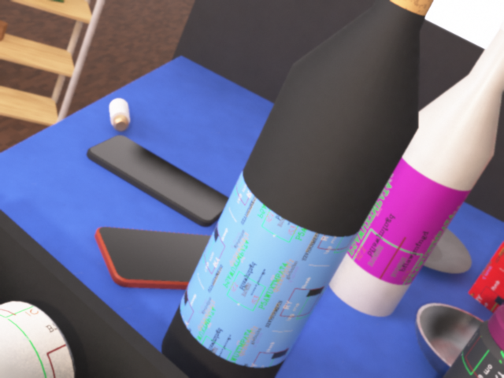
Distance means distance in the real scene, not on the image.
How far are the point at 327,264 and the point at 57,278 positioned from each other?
0.169 m

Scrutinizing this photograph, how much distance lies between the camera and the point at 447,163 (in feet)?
2.104

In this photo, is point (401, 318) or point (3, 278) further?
point (401, 318)

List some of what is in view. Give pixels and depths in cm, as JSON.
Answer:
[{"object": "plug", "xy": [120, 115], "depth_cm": 81.8}]

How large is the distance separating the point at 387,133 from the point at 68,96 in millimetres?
1719

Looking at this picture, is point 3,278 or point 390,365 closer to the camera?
point 3,278

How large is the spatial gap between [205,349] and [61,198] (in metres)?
0.233

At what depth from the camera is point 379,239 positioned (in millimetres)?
685

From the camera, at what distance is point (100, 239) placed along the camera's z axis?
0.625 meters

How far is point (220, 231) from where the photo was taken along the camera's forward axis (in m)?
0.498

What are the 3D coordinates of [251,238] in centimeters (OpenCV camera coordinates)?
(0.0, 3.1, 47.4)

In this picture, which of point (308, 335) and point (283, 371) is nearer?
point (283, 371)

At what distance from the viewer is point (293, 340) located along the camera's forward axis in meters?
0.521

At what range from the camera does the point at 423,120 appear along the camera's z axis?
0.653 m

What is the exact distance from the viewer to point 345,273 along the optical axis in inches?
28.07

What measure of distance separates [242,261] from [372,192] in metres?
0.095

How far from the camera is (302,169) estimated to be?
446 millimetres

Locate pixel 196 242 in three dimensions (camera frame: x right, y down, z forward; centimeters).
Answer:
(-5.1, 4.9, 68.2)
